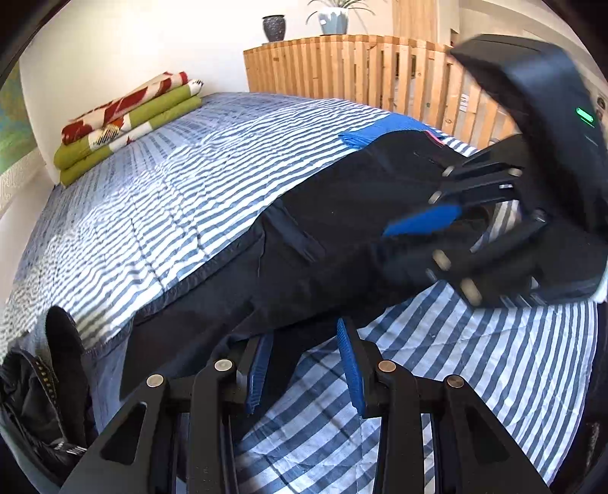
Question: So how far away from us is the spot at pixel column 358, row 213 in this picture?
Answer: roughly 11.1 in

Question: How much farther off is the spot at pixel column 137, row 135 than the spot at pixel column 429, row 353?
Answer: roughly 30.2 in

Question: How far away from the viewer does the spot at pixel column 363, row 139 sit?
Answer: roughly 17.4 in

